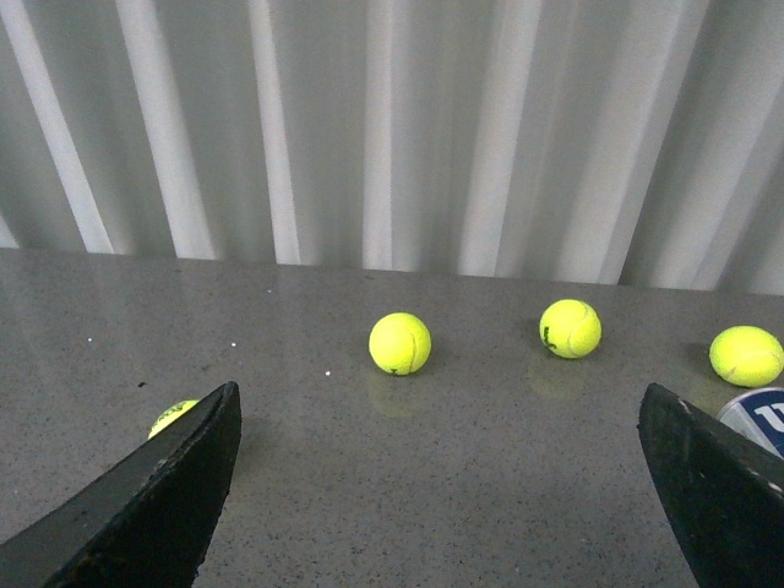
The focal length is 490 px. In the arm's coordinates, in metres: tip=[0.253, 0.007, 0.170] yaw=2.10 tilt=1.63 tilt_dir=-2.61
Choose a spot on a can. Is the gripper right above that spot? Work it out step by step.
Can: pixel (755, 413)
Where the gripper would land: below the picture
Offset right in the picture ≈ 0.241 m
Offset up in the picture ≈ 0.179 m
Picture right, in the arm's axes = (cos(yaw), sin(yaw)) = (cos(2.10), sin(2.10)) = (-0.505, 0.863)
Picture up, in the arm's axes = (-sin(yaw), cos(yaw)) = (-0.863, -0.505)
Move = offset right × picture right + offset up × picture up = 0.241 × (-0.505, 0.863) + 0.179 × (-0.863, -0.505) = (-0.276, 0.118) m
Goal = tip + move = (0.253, 0.007) + (-0.276, 0.118) = (-0.023, 0.125) m
Distance to move = √((-0.276)² + 0.118²) = 0.300 m
Lined up (within 0.02 m)? 0.300 ≥ 0.02, so no
